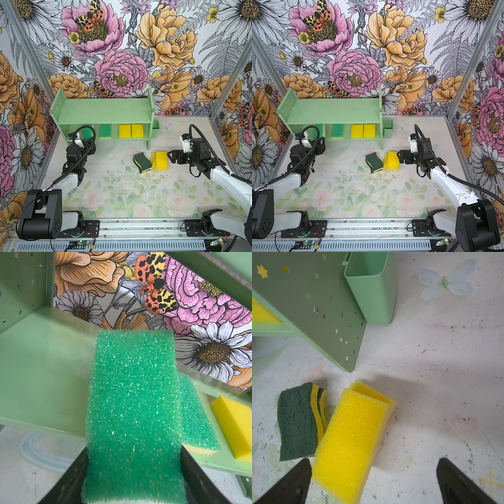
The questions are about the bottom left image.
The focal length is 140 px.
In the plane normal to the approach direction, the tool must move to align with the green sponge at [133, 394] by 0.0 cm to the right and 3.7 cm up.
The approach depth from the fingertips to the green sponge at [133, 394] is about 1.3 cm.
